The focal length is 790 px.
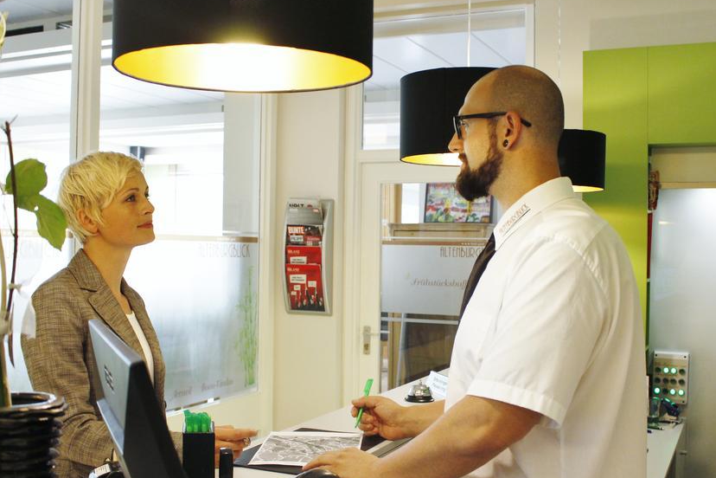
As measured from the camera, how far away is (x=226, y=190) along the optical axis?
500 cm

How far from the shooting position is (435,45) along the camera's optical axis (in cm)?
533

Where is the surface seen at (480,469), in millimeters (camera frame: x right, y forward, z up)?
(260, 1672, -489)

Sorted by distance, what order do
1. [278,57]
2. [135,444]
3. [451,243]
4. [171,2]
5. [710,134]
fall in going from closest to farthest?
[135,444] < [171,2] < [278,57] < [710,134] < [451,243]

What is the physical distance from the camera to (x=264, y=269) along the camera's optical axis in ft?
17.7

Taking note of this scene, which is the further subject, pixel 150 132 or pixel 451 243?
pixel 451 243

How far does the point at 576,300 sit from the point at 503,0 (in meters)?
3.80

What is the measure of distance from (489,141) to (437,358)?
3.40 metres

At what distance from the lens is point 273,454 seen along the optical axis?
6.60 feet

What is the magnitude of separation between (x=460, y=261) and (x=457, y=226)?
0.22 m

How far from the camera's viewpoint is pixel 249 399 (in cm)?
526

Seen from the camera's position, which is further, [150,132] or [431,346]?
[431,346]

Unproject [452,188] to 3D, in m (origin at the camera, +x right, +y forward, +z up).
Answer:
(0.60, 5.02, 0.32)

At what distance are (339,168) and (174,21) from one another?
401cm

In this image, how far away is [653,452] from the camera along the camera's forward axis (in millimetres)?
3312

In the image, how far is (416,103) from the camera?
9.71ft

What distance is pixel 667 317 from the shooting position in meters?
4.40

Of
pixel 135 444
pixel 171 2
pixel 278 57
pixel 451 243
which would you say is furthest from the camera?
pixel 451 243

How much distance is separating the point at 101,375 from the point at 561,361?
0.84 meters

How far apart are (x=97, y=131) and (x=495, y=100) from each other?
2.50 m

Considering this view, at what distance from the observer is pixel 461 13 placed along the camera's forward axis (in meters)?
5.15

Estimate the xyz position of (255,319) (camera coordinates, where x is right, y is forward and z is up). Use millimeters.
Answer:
(-692, 5372, -541)

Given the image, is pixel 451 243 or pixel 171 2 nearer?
pixel 171 2
